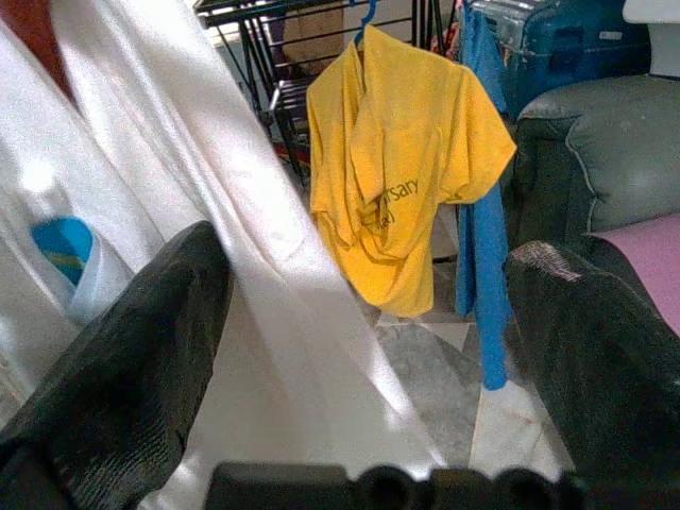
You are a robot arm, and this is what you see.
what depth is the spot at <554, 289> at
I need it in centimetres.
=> It's 8.3 centimetres away.
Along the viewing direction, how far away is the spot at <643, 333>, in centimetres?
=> I'd say 6.5 centimetres.
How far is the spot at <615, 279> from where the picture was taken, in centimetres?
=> Close to 7.7 centimetres.
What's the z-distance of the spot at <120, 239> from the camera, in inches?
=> About 3.7 inches.
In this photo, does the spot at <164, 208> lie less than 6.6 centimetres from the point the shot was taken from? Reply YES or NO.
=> NO.
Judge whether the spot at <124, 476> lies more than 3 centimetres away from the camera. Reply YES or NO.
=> YES.
